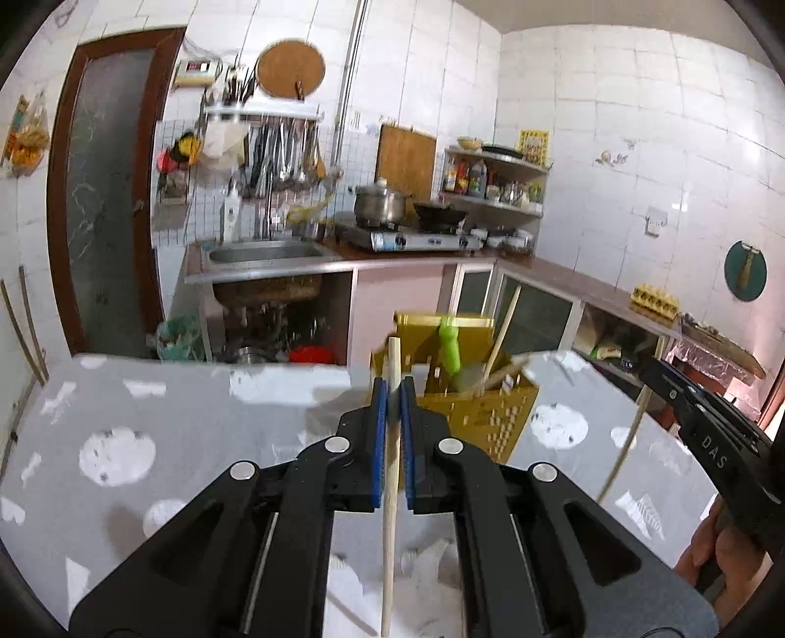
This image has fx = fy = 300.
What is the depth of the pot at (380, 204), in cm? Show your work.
True size ≈ 23.1 cm
Edge pixels: (355, 199), (405, 202)
Size in pixels = √((405 - 355)² + (202 - 199)²) = 50 px
Depth = focal length · true size / size in pixels = 300 · 23.1 / 50 = 138.6 cm
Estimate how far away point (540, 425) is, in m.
0.382
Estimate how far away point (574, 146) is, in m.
1.568
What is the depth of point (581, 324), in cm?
131.7
